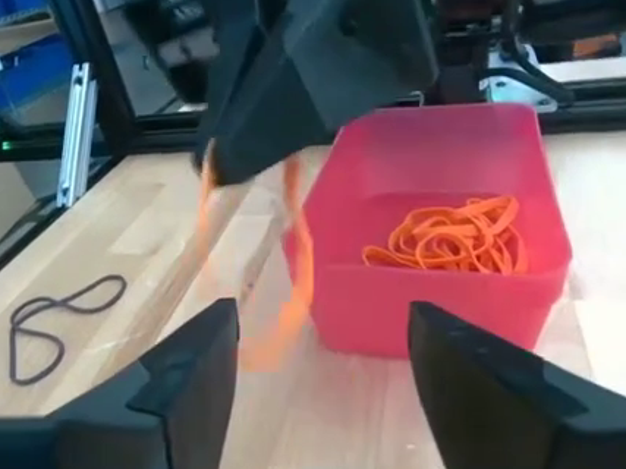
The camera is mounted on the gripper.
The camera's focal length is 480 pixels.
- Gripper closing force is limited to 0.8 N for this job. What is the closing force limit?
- 0.8 N
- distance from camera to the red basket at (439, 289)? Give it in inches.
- 8.2 in
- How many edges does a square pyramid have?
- Eight edges
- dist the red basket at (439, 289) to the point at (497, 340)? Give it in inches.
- 4.9 in
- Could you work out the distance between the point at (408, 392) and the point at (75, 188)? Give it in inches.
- 15.2 in
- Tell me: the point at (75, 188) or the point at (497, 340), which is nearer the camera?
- The point at (497, 340)
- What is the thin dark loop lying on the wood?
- It looks like a dark rubber band.
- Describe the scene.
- A wooden work surface is seen from a robot's wrist or hand-held gripper, with dark fingers at the bottom edge. Another dark gripper holds an orange band in front of a pinkish-red bin containing more orange bands. A dark band lies on the wood to the left, and a dark frame and cables are visible behind.
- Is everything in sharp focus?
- No, the dark gripper and the orange band it holds are blurred.
